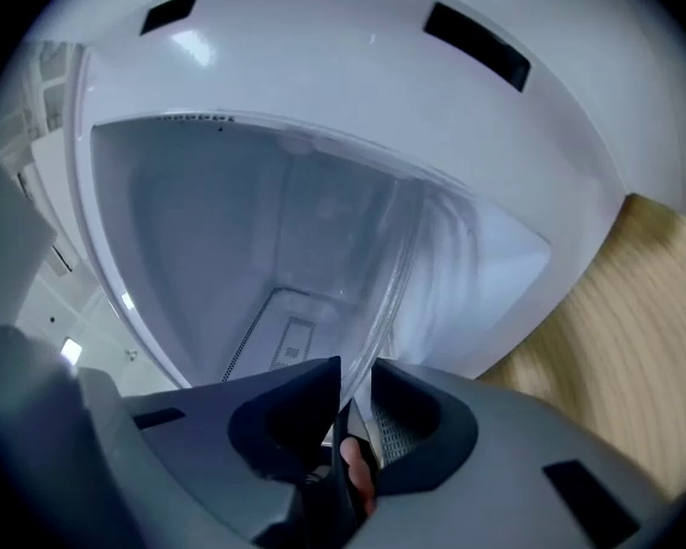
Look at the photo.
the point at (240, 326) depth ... 26.2 cm.
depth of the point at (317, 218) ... 29.1 cm.
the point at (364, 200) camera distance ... 27.4 cm.
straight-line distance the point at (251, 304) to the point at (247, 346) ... 6.9 cm.
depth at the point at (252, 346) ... 26.6 cm.
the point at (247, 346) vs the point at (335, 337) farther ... The point at (335, 337).
